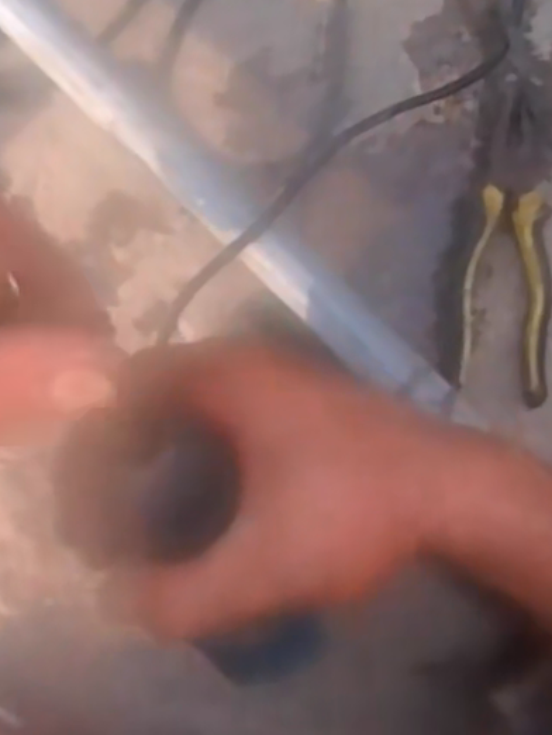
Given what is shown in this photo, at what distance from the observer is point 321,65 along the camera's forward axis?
0.568m

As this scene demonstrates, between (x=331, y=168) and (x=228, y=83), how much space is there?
8.5 cm

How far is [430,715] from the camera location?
2.015 feet

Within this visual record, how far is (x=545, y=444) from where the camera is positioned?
589 millimetres

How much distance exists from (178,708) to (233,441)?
350 mm

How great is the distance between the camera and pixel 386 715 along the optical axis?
2.000 ft

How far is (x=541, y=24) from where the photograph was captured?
0.582 meters

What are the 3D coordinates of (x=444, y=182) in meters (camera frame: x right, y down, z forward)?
(0.108, -0.119, 0.569)

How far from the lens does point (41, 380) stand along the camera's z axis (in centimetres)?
19.0

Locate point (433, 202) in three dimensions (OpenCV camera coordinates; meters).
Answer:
(0.101, -0.107, 0.571)

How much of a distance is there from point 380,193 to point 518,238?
9.2cm

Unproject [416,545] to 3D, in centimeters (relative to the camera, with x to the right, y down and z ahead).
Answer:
(4.5, 5.6, 29.4)

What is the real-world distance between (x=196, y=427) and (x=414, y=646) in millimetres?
381

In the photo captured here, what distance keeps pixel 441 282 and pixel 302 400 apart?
11.83 inches

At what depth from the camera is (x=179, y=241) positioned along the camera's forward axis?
0.563m

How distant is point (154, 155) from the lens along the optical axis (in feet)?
1.632

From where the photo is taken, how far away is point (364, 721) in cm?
60.7

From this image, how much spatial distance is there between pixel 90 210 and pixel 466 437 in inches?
13.12
